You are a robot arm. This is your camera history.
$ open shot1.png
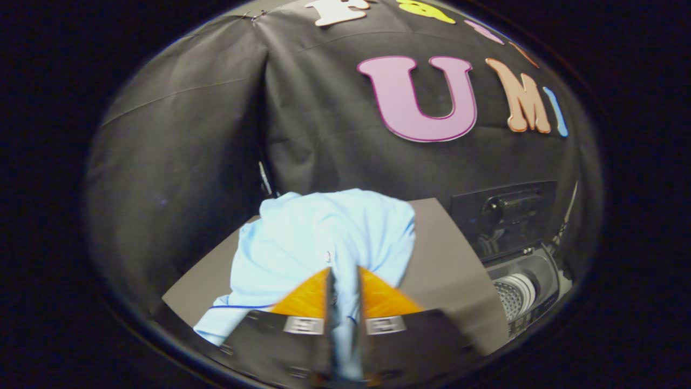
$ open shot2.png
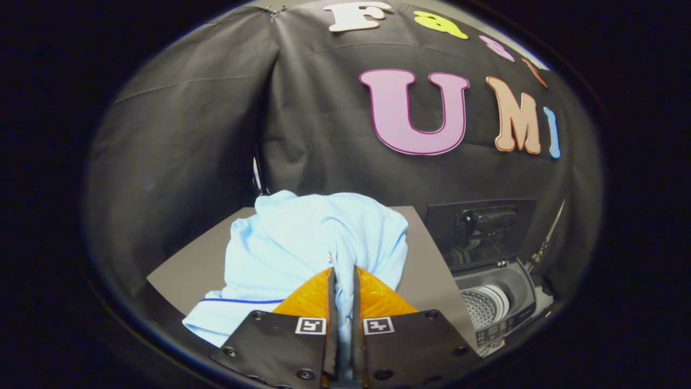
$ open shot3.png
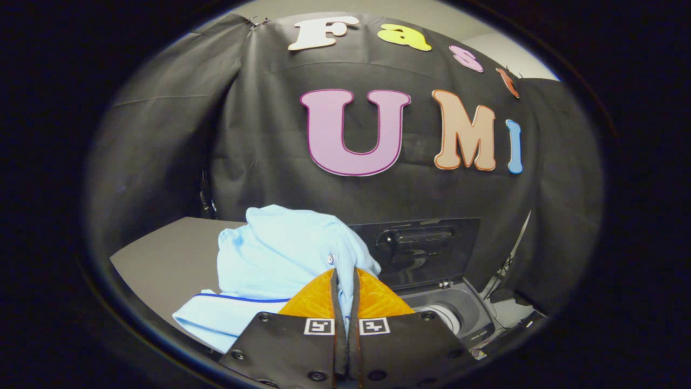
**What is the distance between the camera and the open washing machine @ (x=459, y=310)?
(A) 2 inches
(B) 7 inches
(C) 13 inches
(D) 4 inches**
(C) 13 inches

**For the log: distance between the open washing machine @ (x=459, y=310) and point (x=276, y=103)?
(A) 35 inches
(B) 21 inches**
(A) 35 inches

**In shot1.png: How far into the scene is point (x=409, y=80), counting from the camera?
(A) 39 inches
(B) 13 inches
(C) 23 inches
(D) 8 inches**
(B) 13 inches

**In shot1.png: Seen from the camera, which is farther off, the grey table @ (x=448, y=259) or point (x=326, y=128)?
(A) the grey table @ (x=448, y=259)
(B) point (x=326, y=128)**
(B) point (x=326, y=128)

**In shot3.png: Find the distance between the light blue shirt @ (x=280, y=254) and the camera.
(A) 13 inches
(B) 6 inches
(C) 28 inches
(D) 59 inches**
(B) 6 inches

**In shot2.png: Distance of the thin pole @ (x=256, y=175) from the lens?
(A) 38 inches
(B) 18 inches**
(B) 18 inches

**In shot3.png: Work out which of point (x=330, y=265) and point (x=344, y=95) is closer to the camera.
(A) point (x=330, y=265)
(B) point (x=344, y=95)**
(A) point (x=330, y=265)

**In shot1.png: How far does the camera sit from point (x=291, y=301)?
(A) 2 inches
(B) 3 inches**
(B) 3 inches

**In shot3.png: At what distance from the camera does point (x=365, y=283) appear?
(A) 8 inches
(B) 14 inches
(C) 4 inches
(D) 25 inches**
(C) 4 inches

